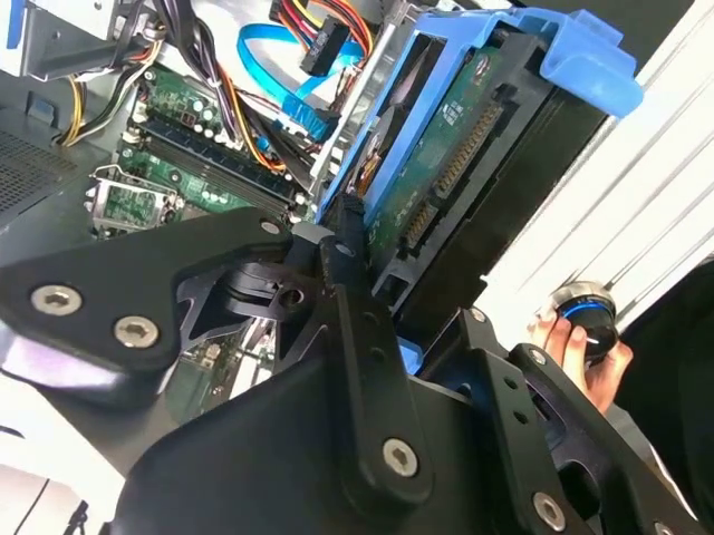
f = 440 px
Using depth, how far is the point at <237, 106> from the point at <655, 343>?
About 56.1 cm
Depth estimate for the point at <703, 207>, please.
About 41.2 cm
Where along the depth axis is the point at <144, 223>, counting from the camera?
About 41.8 cm
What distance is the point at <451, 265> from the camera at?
About 12.0 cm
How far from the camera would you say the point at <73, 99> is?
About 36.9 cm
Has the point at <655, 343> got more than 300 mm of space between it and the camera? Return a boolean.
True
